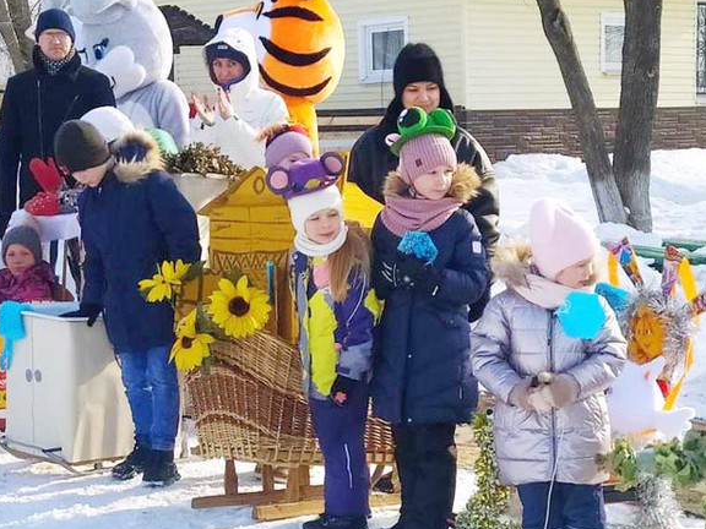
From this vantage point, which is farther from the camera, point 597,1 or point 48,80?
point 597,1

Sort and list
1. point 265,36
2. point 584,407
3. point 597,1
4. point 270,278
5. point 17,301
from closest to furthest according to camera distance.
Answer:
1. point 584,407
2. point 270,278
3. point 17,301
4. point 265,36
5. point 597,1

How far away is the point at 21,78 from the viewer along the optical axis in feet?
27.0

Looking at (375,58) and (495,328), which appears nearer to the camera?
(495,328)

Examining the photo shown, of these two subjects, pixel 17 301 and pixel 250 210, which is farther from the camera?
pixel 17 301

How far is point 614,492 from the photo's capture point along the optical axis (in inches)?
217

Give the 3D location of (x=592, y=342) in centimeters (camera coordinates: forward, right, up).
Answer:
(492, 79, -26)

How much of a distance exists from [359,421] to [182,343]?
851 millimetres

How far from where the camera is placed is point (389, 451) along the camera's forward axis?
608cm

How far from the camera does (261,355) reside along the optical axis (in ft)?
19.9

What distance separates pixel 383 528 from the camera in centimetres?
593

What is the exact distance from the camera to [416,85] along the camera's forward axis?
6.56 metres

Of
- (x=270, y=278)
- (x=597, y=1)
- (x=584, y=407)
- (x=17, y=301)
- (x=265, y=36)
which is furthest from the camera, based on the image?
(x=597, y=1)

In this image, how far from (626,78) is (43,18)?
7.03 m

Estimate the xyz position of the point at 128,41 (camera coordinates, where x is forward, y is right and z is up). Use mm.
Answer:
(9266, -1374, 1362)

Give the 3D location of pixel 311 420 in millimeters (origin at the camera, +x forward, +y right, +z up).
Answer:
(6082, -169, -641)

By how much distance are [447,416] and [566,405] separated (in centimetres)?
67

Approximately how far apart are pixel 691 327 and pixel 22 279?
3788mm

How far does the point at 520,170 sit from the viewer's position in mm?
18708

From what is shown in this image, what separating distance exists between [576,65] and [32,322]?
801 cm

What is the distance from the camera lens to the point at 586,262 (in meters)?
4.91

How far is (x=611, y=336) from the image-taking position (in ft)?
16.2

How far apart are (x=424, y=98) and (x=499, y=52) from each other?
14460mm
